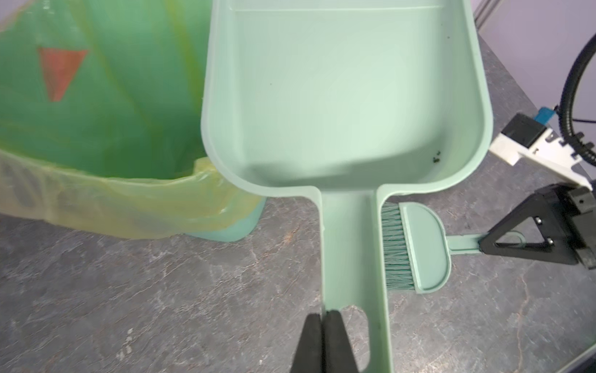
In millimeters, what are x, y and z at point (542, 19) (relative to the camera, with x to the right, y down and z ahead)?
(592, -378, 546)

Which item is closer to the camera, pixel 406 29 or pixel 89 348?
pixel 406 29

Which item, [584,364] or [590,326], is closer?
[584,364]

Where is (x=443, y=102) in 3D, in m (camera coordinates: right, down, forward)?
(0.084, -0.045, 0.135)

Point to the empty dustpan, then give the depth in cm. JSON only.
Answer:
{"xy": [341, 87], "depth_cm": 14.7}

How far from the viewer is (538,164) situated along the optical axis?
0.779ft

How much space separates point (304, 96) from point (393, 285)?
0.298 metres

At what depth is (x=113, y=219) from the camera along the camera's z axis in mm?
215

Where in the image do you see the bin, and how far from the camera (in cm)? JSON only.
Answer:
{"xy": [97, 87], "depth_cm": 29.1}

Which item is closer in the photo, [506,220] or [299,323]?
[506,220]

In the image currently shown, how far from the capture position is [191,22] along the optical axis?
289 millimetres

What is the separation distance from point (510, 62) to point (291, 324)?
82.7 cm

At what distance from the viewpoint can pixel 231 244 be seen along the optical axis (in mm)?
420

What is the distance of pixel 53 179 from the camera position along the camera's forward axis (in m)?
0.177

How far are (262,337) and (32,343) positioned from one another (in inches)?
12.15

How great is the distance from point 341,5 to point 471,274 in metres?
0.463

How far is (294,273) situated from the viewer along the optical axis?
15.97 inches

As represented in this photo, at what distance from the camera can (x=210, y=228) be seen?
267 mm

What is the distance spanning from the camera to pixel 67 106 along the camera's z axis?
0.271 meters
